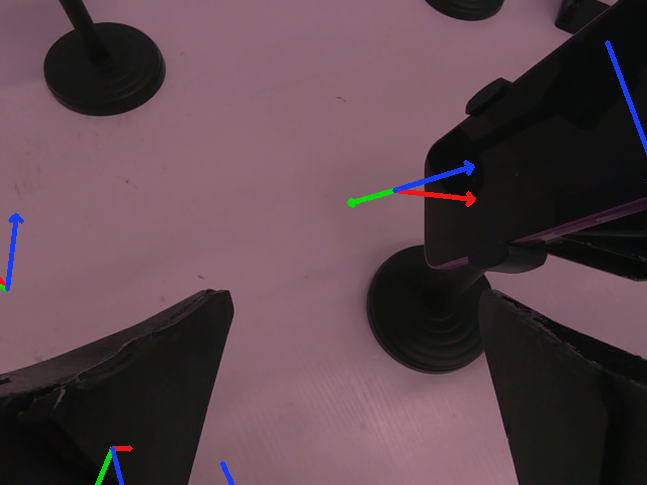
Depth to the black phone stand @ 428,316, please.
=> That's 32.5 cm.
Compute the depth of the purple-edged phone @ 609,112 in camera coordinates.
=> Maybe 12.0 cm.
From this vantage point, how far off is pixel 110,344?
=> The camera is 9.8 cm from pixel 110,344.
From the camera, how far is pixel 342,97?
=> The camera is 42.5 cm from pixel 342,97.
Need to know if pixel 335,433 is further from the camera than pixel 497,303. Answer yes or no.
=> Yes
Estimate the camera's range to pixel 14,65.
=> Somewhere near 42.3 cm.
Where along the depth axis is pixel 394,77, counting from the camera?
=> Depth: 43.8 cm.
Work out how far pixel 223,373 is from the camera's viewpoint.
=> Approximately 32.0 cm.
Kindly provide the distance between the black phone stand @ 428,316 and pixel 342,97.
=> About 22.8 cm.
